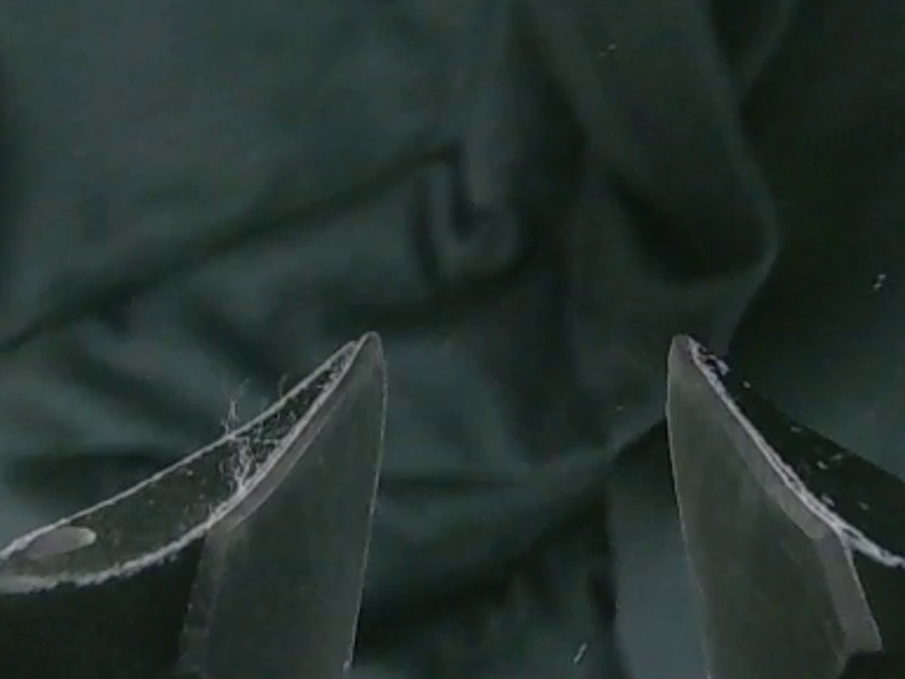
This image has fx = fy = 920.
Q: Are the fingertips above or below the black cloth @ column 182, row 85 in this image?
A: In the image, the fingertips are below the black cloth @ column 182, row 85.
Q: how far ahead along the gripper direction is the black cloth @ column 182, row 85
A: 6.6 cm forward.
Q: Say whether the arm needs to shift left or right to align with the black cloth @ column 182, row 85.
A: Looks like left.
